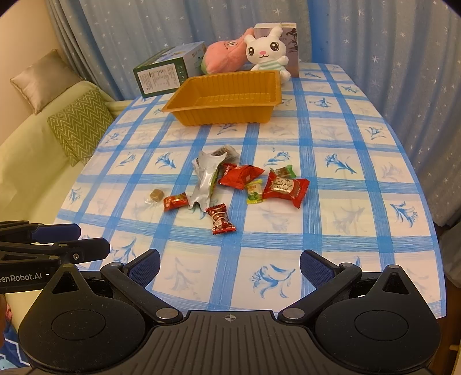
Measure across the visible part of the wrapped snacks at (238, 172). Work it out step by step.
Real span ≈ 3.5 cm
Edge pixels: (234, 167), (247, 183)
Span in the image = sqrt((247 - 234)^2 + (183 - 167)^2) = 21 px
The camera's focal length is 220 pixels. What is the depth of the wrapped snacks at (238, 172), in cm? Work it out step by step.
Depth = focal length * real span / span in the image = 220 * 3.5 / 21 = 36.7 cm
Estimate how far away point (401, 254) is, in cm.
23.9
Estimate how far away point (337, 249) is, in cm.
27.2
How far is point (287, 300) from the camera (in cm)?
24.8
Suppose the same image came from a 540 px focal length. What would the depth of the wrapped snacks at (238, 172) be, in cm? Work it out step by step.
Depth = focal length * real span / span in the image = 540 * 3.5 / 21 = 90.0 cm
